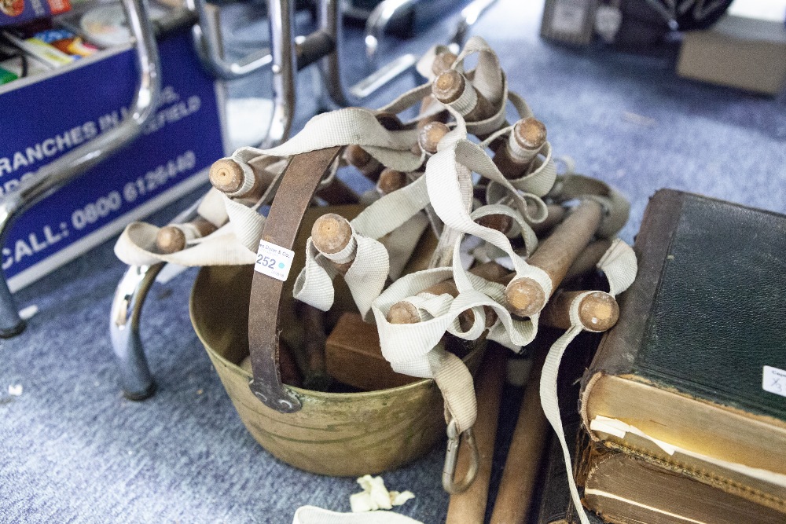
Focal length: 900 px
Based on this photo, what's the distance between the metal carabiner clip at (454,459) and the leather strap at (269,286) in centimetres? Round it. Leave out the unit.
24
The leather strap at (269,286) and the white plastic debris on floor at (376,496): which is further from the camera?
white plastic debris on floor
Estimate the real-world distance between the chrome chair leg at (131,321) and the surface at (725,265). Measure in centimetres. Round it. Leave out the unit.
62
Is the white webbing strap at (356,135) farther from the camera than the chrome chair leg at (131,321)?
No
